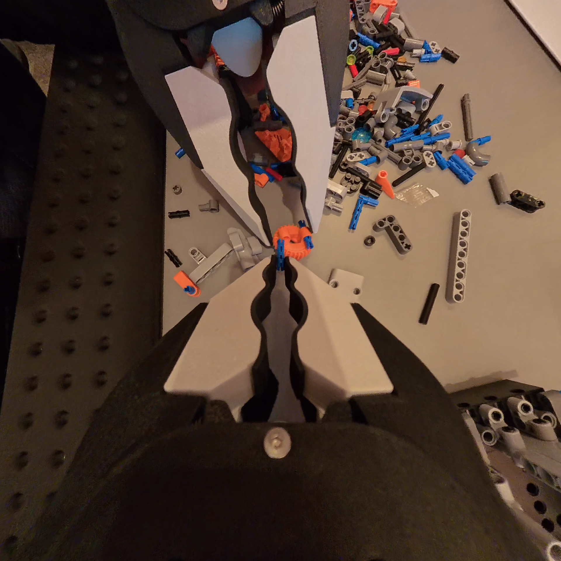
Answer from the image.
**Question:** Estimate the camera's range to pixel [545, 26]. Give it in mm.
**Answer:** 211 mm

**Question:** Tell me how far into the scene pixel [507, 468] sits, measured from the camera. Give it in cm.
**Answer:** 12.5 cm

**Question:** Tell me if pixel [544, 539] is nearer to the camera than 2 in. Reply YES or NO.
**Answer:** NO

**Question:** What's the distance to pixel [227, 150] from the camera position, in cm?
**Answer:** 12.4 cm

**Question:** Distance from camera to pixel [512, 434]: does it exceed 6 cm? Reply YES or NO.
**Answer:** YES

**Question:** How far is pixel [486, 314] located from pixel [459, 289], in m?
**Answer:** 0.028 m

